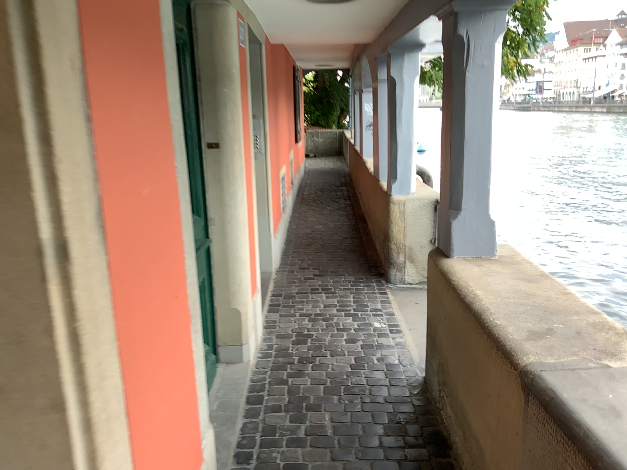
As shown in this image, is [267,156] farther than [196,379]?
Yes

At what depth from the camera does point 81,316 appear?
88 centimetres

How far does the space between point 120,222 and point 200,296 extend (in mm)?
1566

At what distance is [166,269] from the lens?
52.2 inches

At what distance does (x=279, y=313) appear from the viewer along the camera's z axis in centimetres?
382

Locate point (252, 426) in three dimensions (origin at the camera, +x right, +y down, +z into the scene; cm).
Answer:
(-26, 89, 243)

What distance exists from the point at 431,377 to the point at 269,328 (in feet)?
4.13

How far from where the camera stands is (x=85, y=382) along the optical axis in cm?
91

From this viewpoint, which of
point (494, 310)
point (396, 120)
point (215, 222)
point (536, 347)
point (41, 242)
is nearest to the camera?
point (41, 242)

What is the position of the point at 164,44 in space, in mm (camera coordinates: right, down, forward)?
(-384, -510, 1389)

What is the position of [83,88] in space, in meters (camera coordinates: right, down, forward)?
(-0.38, -0.25, 0.88)

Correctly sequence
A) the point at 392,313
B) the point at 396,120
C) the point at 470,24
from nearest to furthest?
the point at 470,24, the point at 392,313, the point at 396,120

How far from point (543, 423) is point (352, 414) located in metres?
1.33

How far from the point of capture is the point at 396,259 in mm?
4422

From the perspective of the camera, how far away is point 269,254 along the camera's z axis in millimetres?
4641

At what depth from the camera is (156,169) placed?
127 cm

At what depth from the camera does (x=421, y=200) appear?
4.26 meters

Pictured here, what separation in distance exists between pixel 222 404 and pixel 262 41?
2816 millimetres

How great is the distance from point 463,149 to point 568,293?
783mm

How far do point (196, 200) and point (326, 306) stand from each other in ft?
7.59

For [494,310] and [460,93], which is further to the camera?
[460,93]

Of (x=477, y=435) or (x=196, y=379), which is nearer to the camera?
(x=196, y=379)

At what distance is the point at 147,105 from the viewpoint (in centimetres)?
122
